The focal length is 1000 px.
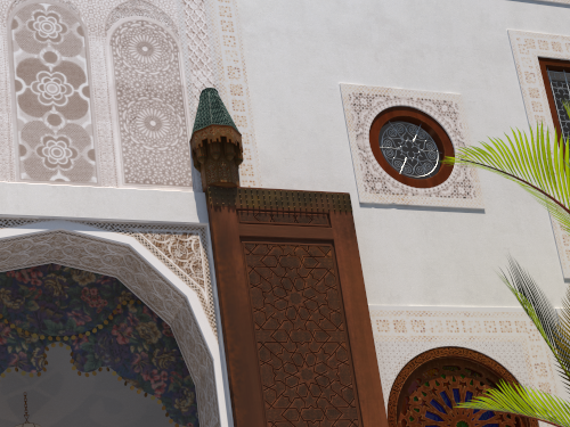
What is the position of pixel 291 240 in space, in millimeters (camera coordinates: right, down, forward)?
(23, 104, 3810)

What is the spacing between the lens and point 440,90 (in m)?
4.51

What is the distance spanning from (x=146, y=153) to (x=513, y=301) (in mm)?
1571

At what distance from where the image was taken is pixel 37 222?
356 centimetres

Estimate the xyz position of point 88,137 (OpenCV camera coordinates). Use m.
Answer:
(-0.73, -0.27, 3.80)

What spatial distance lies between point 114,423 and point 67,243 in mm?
2293

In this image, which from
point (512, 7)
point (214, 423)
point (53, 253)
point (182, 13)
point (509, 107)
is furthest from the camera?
point (512, 7)

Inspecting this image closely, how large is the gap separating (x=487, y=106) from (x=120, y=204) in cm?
175

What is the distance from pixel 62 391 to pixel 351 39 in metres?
2.60

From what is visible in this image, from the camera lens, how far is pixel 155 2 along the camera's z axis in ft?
13.8

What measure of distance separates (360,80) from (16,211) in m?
1.60

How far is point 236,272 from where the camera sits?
365 cm

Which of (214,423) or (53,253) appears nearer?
(214,423)

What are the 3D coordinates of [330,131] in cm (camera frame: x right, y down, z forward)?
(18, -32, 421)

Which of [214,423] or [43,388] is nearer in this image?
[214,423]

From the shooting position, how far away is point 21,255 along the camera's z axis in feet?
12.0

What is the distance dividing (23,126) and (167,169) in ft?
1.76

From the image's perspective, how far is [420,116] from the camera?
4.40m

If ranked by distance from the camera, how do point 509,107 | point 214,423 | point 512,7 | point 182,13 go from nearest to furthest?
point 214,423 < point 182,13 < point 509,107 < point 512,7

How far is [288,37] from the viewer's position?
4.37 m

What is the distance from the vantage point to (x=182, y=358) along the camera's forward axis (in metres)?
3.80

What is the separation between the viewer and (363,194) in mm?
4097

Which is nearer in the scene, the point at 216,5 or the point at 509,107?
the point at 216,5
